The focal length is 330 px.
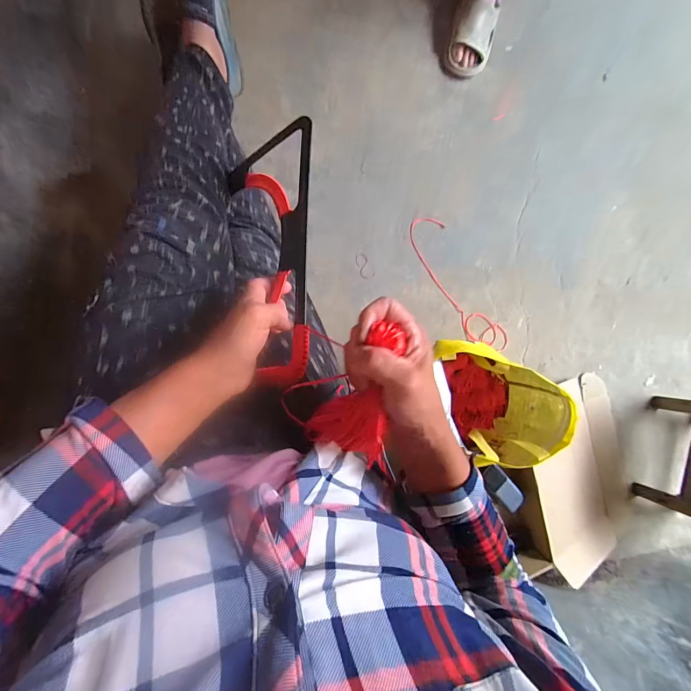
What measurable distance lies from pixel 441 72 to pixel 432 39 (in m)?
0.07

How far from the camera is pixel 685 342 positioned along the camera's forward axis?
3.109 ft

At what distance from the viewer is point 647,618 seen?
695mm

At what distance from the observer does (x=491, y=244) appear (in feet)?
2.70

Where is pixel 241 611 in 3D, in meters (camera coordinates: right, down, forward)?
(-0.063, 0.160, 0.200)

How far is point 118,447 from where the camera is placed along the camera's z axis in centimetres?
25.3

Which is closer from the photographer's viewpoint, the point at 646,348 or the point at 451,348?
the point at 451,348

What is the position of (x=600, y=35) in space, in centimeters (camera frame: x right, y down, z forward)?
(80.0, -97.1, 104.0)

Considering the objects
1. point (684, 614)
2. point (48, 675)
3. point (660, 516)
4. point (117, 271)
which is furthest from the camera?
point (660, 516)

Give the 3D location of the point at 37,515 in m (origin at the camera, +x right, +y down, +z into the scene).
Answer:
(-0.210, 0.116, 0.227)

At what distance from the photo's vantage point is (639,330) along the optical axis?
91.3cm

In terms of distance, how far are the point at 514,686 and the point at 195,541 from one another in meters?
0.22

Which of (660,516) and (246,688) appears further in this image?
(660,516)

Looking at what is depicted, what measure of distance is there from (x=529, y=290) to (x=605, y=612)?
28.86 inches

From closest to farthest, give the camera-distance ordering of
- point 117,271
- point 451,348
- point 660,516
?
1. point 117,271
2. point 451,348
3. point 660,516

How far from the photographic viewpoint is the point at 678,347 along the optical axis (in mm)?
939

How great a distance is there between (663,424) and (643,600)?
449 millimetres

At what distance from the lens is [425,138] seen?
2.552 ft

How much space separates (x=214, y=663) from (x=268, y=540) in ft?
0.21

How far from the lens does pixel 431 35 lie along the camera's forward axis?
77.0cm

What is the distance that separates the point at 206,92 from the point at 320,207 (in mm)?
285

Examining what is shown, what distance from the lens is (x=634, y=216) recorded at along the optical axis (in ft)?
2.81

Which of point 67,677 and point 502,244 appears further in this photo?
point 502,244
